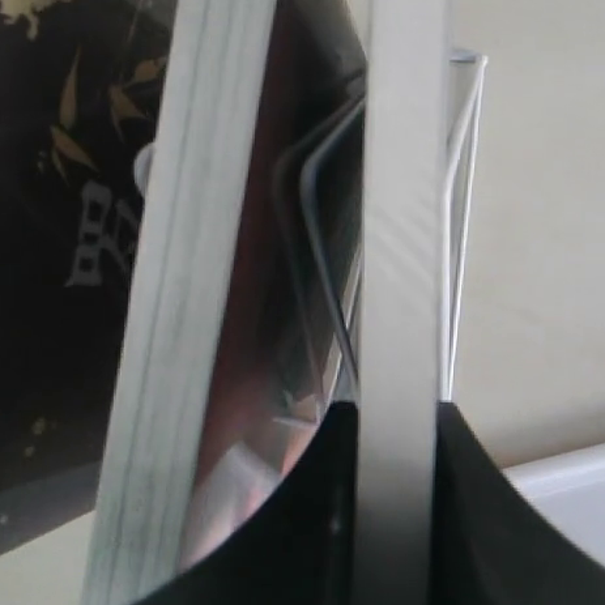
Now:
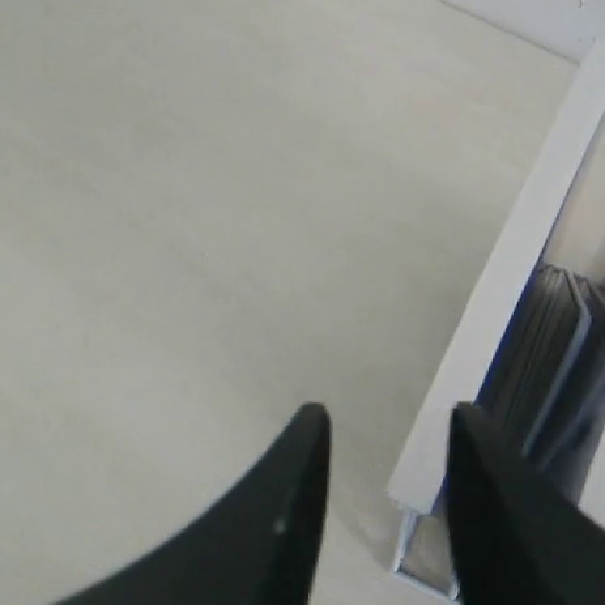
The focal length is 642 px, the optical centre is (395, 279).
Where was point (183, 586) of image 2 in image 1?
on the gripper
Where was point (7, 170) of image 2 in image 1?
out of view
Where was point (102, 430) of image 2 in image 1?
out of view
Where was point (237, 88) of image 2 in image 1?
out of view
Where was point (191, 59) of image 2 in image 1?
out of view
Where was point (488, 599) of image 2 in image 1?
on the gripper
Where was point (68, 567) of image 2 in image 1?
out of view
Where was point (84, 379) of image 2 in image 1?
out of view
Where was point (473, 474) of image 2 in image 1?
on the gripper
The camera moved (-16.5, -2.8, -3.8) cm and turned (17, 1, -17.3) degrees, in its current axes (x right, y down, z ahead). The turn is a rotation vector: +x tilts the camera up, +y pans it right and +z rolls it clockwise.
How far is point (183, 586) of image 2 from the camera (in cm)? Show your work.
In image 1: it moves with the camera, so can't triangulate
Depth by eye ≈ 6.3 cm
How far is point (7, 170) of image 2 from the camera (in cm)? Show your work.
In image 1: out of view, so can't triangulate
Depth by eye ≈ 43.4 cm
